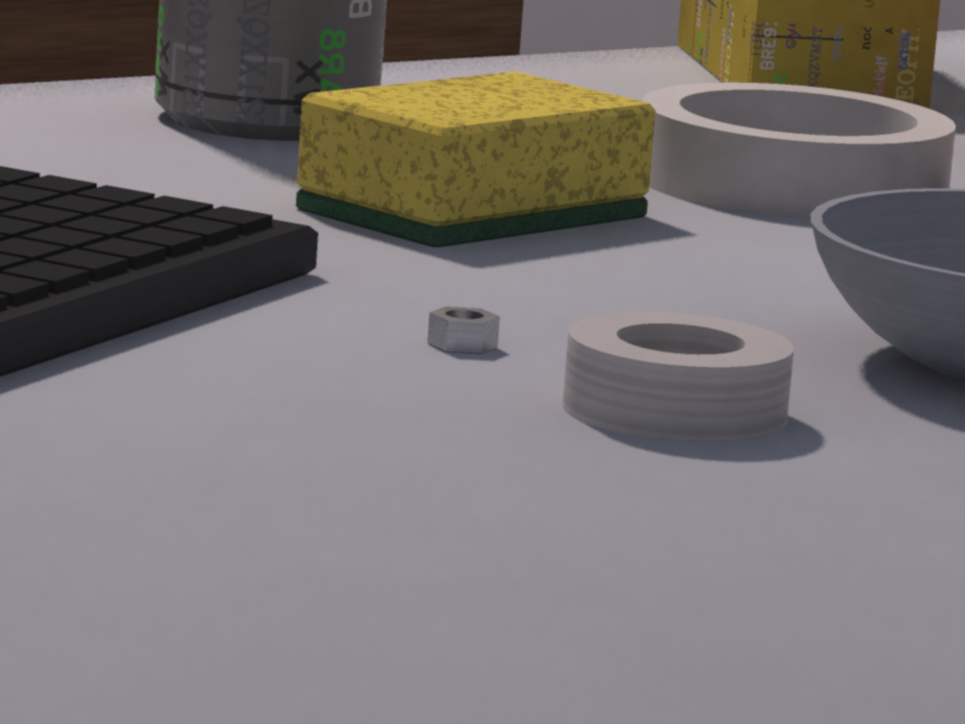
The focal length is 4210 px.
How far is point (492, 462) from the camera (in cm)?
99.0
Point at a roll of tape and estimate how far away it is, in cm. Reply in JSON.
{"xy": [792, 161], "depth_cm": 129.1}
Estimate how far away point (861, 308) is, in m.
1.096
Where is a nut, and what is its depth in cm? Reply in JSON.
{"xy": [463, 330], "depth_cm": 109.1}
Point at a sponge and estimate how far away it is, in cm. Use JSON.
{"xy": [474, 157], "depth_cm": 121.7}
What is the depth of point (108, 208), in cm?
115.7
